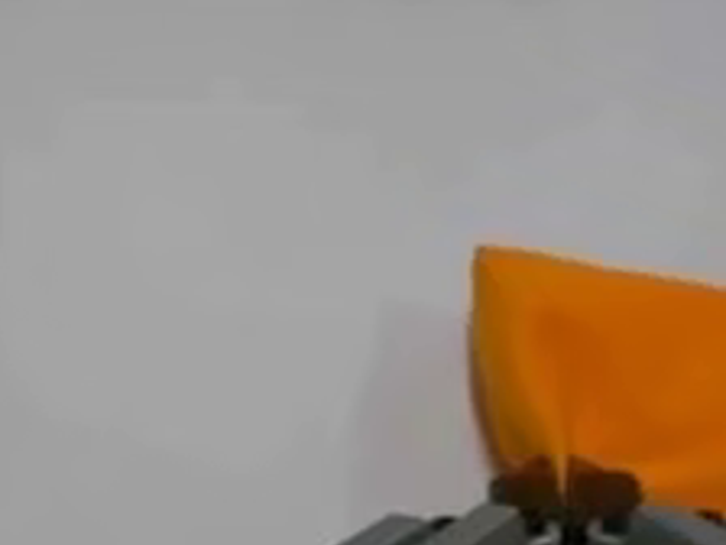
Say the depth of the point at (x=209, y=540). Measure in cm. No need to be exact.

The distance from the camera to the point at (x=209, y=540) is 23 cm.

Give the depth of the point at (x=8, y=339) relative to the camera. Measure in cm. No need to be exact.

Relative to the camera, the point at (x=8, y=339) sits at a depth of 27 cm.

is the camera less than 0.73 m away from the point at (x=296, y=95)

Yes.

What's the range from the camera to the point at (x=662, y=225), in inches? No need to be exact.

The point at (x=662, y=225) is at a depth of 14 in.

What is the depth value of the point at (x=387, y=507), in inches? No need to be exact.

The point at (x=387, y=507) appears at a camera distance of 9 in.

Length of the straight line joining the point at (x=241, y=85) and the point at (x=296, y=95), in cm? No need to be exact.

Taking depth into account, the point at (x=241, y=85) and the point at (x=296, y=95) are 2 cm apart.

